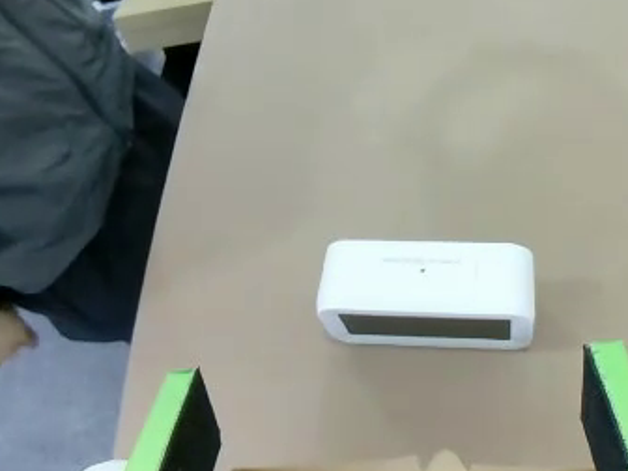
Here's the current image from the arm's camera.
The point at (273, 322) to the point at (90, 42), how far? Report lengths in meters. Answer: A straight line from the point at (273, 322) to the point at (90, 42) would be 0.372 m long.
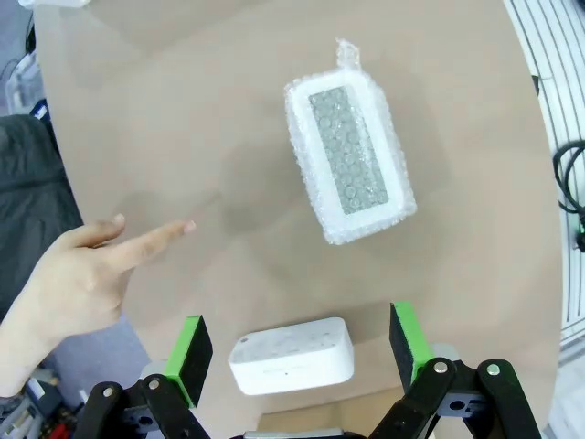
The point at (122, 170) to the point at (379, 399), how far? Report lengths in meters. Answer: A straight line from the point at (122, 170) to the point at (379, 399) would be 0.443 m long.
